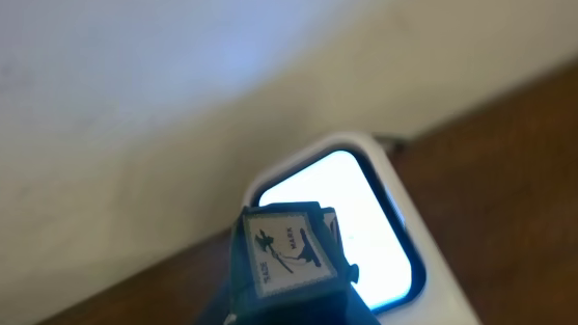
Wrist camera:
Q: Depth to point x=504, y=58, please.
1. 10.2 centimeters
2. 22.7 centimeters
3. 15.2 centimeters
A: 2. 22.7 centimeters
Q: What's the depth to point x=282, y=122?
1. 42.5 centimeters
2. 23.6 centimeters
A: 2. 23.6 centimeters
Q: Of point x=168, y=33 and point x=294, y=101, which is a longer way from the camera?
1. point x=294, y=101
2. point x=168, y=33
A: 1. point x=294, y=101
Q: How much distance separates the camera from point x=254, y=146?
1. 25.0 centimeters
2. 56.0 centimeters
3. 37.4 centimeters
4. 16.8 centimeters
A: 1. 25.0 centimeters
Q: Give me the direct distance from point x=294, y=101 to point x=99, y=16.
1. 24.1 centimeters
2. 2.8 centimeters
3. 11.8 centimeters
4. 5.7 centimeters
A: 3. 11.8 centimeters
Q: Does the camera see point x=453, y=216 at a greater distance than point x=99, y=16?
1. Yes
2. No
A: 1. Yes
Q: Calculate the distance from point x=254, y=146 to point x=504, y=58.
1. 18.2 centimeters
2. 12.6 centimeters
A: 1. 18.2 centimeters
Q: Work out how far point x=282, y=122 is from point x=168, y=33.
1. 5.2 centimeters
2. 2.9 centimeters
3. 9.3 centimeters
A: 3. 9.3 centimeters
